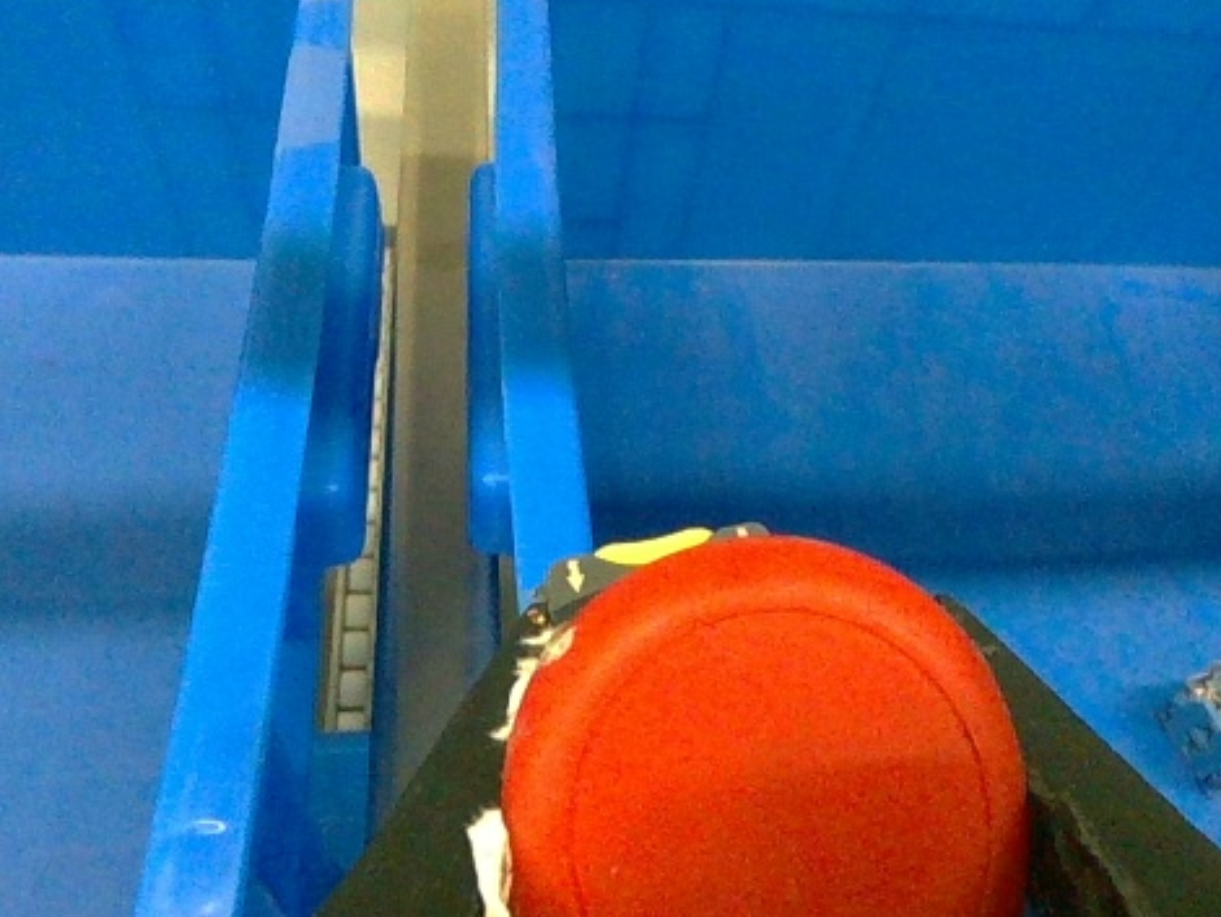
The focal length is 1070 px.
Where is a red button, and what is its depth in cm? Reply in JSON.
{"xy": [765, 791], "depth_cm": 6.7}
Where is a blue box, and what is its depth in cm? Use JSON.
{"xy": [89, 219], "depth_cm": 39.7}
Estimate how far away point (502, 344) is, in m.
0.220
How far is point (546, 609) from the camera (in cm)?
8.4
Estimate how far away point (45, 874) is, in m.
0.293
